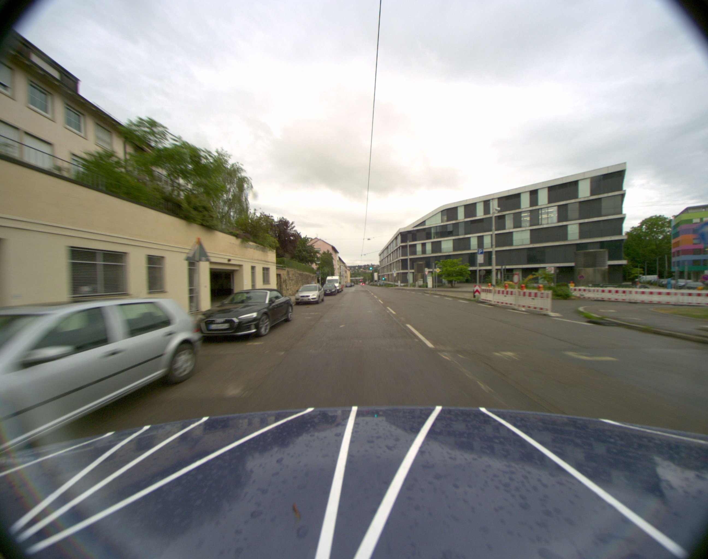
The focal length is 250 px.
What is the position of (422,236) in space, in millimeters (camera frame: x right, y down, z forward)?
(17029, -11682, 63152)

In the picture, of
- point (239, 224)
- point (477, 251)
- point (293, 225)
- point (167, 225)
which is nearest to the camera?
point (167, 225)

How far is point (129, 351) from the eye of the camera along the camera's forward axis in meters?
3.24

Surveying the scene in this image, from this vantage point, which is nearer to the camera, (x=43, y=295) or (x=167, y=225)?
(x=43, y=295)

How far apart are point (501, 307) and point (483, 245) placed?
43.6 meters

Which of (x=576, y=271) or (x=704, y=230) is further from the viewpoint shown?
(x=704, y=230)

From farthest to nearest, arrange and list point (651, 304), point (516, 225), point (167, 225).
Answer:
1. point (516, 225)
2. point (651, 304)
3. point (167, 225)

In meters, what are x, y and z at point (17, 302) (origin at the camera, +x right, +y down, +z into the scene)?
(-7.55, 0.46, 5.55)

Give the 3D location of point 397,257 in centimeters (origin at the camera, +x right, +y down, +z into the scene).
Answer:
(1298, -777, 7690)

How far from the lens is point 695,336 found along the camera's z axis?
7.55 m

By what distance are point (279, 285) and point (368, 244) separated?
646 inches

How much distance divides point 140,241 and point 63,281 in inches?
104

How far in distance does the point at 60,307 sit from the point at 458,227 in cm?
6065

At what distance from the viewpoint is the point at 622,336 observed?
26.5 feet

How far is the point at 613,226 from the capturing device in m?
39.3

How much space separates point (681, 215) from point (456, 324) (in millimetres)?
120781

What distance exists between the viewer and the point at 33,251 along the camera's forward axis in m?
5.85

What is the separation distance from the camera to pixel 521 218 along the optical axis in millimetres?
48083

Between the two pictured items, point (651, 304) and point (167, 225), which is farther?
point (651, 304)

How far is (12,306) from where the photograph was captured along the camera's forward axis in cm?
546

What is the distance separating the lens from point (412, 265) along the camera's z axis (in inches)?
2568

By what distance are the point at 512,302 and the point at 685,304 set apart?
1915 centimetres

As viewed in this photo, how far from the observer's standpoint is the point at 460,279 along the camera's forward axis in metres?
47.8
